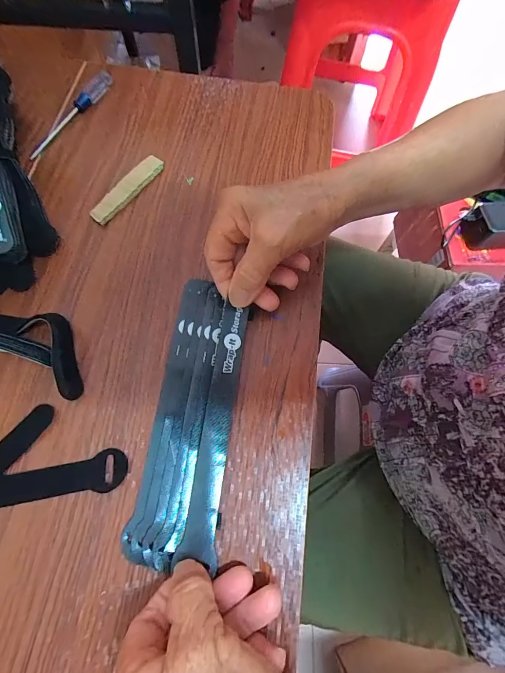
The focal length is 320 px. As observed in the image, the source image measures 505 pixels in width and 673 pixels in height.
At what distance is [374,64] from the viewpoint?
3.645 ft

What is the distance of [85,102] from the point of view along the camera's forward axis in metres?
0.331

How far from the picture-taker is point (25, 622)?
203 millimetres

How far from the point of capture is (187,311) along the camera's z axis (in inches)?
10.38

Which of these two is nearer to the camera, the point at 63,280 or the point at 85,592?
the point at 85,592

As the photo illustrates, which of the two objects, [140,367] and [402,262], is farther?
[402,262]

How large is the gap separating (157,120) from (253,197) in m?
0.201

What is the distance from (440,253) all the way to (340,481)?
1.292ft

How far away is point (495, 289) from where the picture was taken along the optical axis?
349mm

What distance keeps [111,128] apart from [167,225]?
0.136m

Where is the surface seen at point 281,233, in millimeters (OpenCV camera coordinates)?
(18, -68, 210)

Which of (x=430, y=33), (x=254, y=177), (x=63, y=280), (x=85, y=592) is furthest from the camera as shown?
(x=430, y=33)

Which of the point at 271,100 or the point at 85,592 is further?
the point at 271,100

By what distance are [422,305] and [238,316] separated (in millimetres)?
288

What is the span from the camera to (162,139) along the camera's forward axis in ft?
1.052

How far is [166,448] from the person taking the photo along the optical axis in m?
0.231

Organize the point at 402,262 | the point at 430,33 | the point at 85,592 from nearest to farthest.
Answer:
1. the point at 85,592
2. the point at 402,262
3. the point at 430,33

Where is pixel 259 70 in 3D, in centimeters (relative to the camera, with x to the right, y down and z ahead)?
(2.7, -103.9, 123.0)

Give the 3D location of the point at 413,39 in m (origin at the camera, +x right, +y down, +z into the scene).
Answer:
(0.321, -0.596, 0.628)

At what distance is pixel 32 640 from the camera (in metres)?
0.200

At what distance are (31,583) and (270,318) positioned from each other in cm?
23.6

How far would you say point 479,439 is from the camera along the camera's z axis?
0.751 ft

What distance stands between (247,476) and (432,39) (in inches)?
34.68
